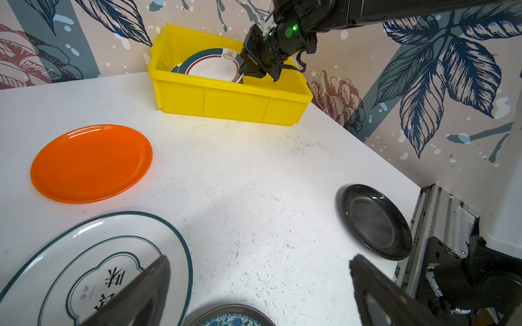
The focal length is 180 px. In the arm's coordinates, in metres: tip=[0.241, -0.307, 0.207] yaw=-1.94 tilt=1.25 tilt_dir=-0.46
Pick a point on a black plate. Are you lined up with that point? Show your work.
Black plate: pixel (376, 220)
Spot straight below the gripper: (220, 311)
Offset right in the image ≈ 0.308 m
Offset up in the image ≈ 0.155 m
Image right, in the arm's axes = (cos(yaw), sin(yaw)) = (cos(-1.94), sin(-1.94)) = (-0.361, -0.933)
Image up, in the arm's axes = (-sin(yaw), cos(yaw)) = (0.933, -0.361)
Move = offset right × image right + offset up × image up = 0.308 × (-0.361, -0.933) + 0.155 × (0.933, -0.361) = (0.033, -0.343) m
Target = tip + move = (0.241, -0.307) + (0.033, -0.343) = (0.274, -0.650) m
Distance to move = √(0.033² + (-0.343)²) = 0.345 m
Lined up (within 0.02 m)? 0.345 ≥ 0.02, so no
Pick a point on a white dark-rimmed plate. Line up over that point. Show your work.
White dark-rimmed plate: pixel (82, 268)
Spot straight below the gripper: (220, 311)
Offset right in the image ≈ -0.169 m
Offset up in the image ≈ 0.034 m
Image right, in the arm's axes = (cos(yaw), sin(yaw)) = (cos(-1.94), sin(-1.94)) = (-0.361, -0.933)
Image up, in the arm's axes = (-sin(yaw), cos(yaw)) = (0.933, -0.361)
Move = offset right × image right + offset up × image up = -0.169 × (-0.361, -0.933) + 0.034 × (0.933, -0.361) = (0.093, 0.145) m
Target = tip + move = (0.241, -0.307) + (0.093, 0.145) = (0.334, -0.162) m
Distance to move = √(0.093² + 0.145²) = 0.172 m
Lined up before the move (within 0.02 m)? 0.172 ≥ 0.02, so no
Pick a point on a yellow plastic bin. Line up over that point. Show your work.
Yellow plastic bin: pixel (263, 101)
Spot straight below the gripper: (220, 311)
Offset right in the image ≈ 0.040 m
Offset up in the image ≈ 0.364 m
Image right, in the arm's axes = (cos(yaw), sin(yaw)) = (cos(-1.94), sin(-1.94)) = (-0.361, -0.933)
Image up, in the arm's axes = (-sin(yaw), cos(yaw)) = (0.933, -0.361)
Move = offset right × image right + offset up × image up = 0.040 × (-0.361, -0.933) + 0.364 × (0.933, -0.361) = (0.325, -0.169) m
Target = tip + move = (0.241, -0.307) + (0.325, -0.169) = (0.566, -0.476) m
Distance to move = √(0.325² + (-0.169)²) = 0.366 m
Lined up before the move (within 0.02 m)? 0.366 ≥ 0.02, so no
